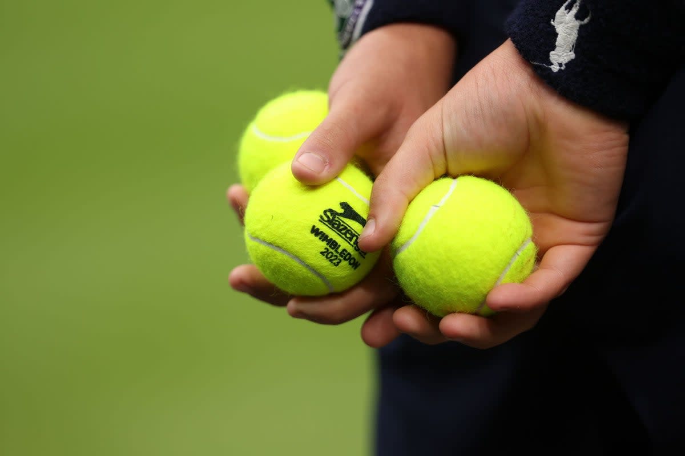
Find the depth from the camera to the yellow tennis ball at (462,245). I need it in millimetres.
Roughly 431 millimetres
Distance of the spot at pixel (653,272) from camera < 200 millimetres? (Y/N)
N
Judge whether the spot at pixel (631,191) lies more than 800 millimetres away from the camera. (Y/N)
N
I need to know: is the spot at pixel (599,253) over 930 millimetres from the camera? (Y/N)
N
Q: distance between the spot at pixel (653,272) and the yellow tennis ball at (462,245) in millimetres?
Roughly 88 millimetres
